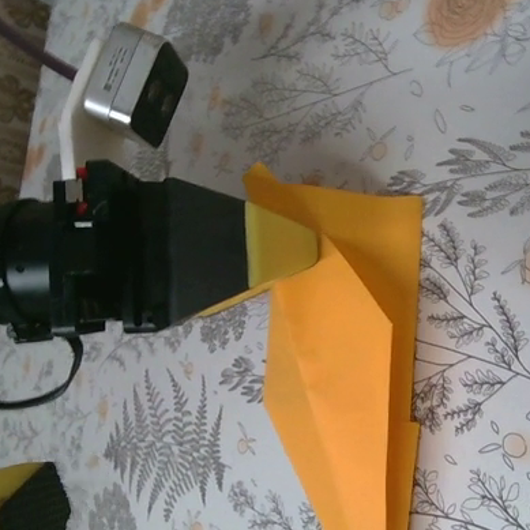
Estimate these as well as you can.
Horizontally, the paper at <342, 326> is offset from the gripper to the right.
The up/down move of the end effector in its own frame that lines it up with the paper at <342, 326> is 0.043 m down.
